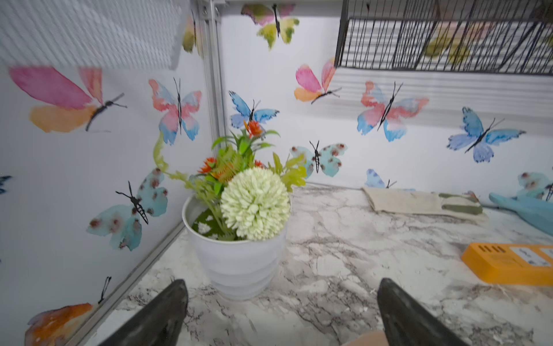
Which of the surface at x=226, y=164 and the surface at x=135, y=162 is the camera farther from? The surface at x=135, y=162, by depth.
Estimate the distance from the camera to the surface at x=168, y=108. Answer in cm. It's about 39.8 centimeters away.
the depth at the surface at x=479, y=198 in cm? Estimated at 49.3 centimeters.
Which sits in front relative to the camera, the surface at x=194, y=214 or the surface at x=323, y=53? Closer: the surface at x=194, y=214
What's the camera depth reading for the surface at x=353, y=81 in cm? The camera is 44.8 centimeters from the surface at x=353, y=81.
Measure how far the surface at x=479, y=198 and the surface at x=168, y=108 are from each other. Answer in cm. approx 76.4 centimeters
